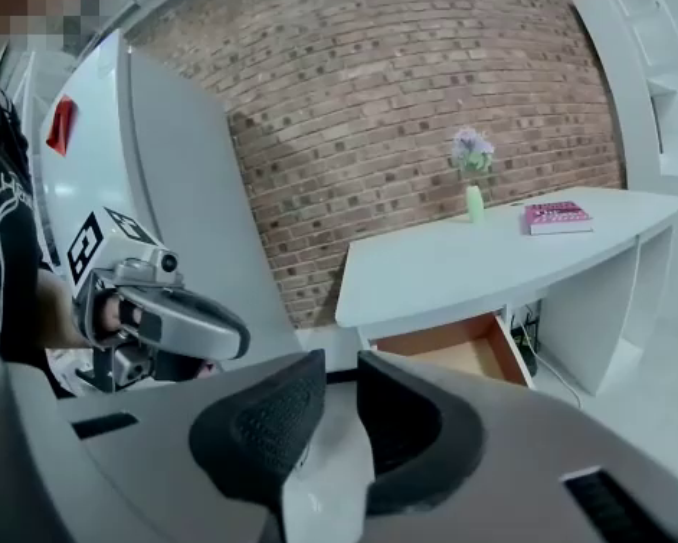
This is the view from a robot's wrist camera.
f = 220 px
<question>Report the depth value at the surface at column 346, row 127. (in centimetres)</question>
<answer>Close to 81.1 cm.</answer>
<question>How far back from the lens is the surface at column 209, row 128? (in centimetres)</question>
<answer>Estimated at 63.2 cm.</answer>
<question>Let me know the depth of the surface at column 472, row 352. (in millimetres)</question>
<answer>I'd say 516 mm.</answer>
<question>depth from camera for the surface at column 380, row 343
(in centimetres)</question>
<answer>Estimated at 52.7 cm.</answer>
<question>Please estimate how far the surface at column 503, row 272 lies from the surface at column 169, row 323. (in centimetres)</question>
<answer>That's roughly 51.2 cm.</answer>
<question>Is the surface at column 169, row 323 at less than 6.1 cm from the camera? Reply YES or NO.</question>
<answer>NO</answer>
